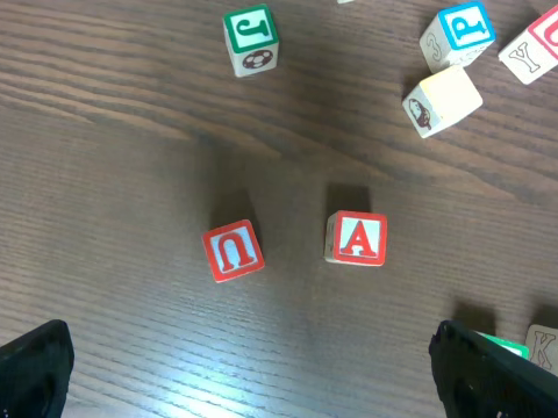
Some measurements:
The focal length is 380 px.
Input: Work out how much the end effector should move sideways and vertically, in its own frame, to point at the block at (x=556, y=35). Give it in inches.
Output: Go 7.7 in to the right and 2.6 in up.
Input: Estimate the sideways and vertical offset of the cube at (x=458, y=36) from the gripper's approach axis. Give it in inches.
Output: To line the gripper up with the cube at (x=458, y=36) in its own frame, it should move 5.3 in to the right and 2.6 in up.
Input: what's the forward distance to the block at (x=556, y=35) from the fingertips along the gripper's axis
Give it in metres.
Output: Approximately 0.191 m.
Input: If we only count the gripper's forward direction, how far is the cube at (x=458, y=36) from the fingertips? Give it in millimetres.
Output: That'd be 190 mm.
